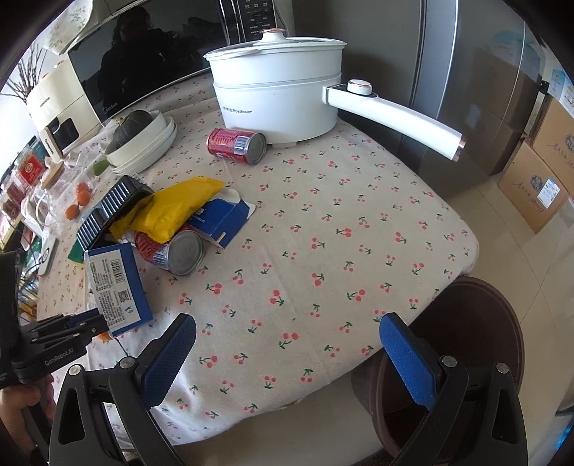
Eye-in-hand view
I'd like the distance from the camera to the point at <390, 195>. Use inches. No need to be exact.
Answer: Close to 10 inches.
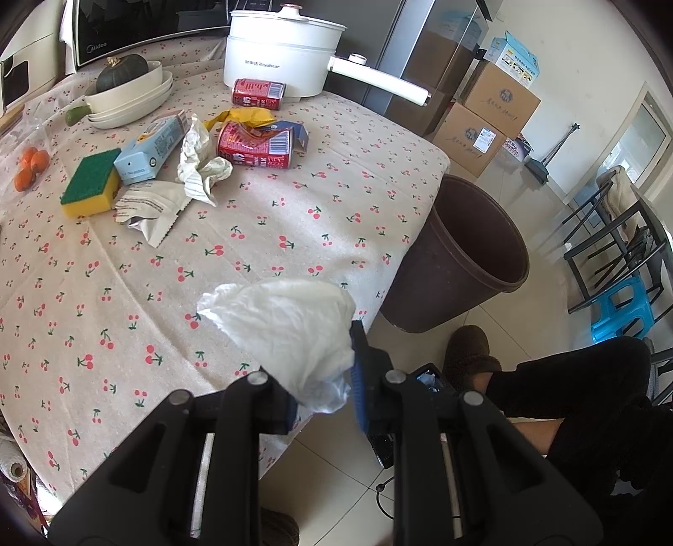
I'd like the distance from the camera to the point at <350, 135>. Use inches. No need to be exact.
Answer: Close to 15 inches.
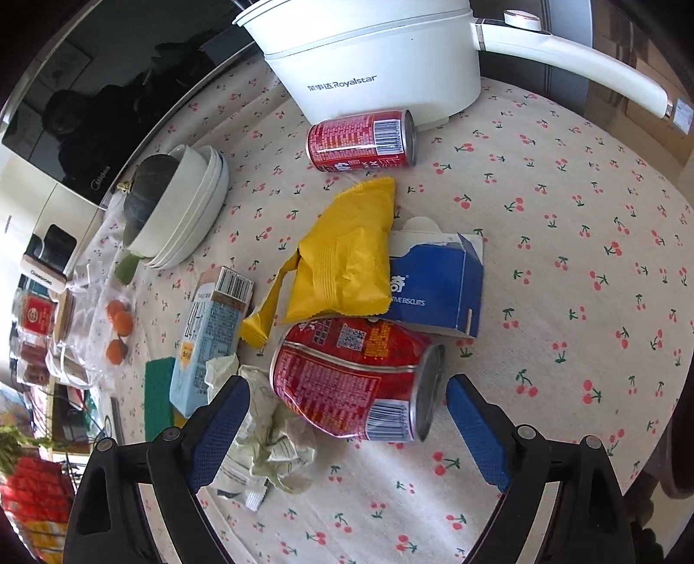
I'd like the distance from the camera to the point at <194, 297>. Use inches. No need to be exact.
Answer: Close to 8 inches.
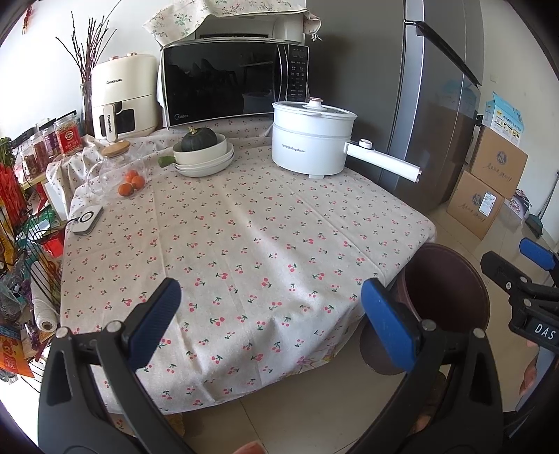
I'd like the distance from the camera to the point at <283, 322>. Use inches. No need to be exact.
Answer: Close to 9 inches.
